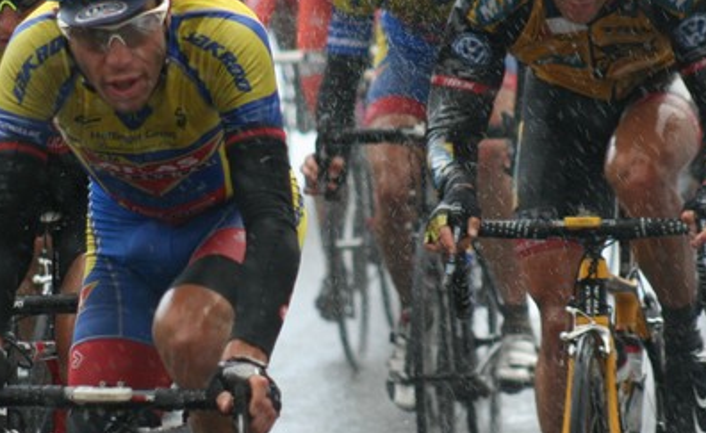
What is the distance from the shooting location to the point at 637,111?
1356cm

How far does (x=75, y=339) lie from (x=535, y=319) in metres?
12.3

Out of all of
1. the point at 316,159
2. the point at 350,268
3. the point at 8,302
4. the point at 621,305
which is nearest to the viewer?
the point at 8,302

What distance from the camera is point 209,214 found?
11.3m

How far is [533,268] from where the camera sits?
42.4 feet

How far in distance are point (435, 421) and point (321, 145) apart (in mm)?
1123

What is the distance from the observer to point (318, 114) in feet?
56.2

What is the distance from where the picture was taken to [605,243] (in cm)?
1212

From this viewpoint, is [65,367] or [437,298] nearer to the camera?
[65,367]

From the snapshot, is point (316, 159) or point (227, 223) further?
point (316, 159)

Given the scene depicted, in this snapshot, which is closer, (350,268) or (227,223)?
(227,223)

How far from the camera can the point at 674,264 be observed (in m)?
13.4

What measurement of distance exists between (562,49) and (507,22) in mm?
273

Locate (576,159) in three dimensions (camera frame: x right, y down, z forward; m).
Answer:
(0.69, -0.18, 13.72)

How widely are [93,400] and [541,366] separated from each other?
374 centimetres

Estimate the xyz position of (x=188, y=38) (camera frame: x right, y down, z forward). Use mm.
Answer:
(-395, -427, 10589)

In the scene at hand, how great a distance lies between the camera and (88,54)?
33.8 feet

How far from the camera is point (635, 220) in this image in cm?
1181

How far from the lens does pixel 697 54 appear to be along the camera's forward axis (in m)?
12.9

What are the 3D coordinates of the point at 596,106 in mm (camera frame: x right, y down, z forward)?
(757, -344, 13756)

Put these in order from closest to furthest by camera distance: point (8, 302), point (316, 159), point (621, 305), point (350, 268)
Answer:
point (8, 302), point (621, 305), point (316, 159), point (350, 268)

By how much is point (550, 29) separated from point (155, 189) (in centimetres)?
244

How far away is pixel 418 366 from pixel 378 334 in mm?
6899
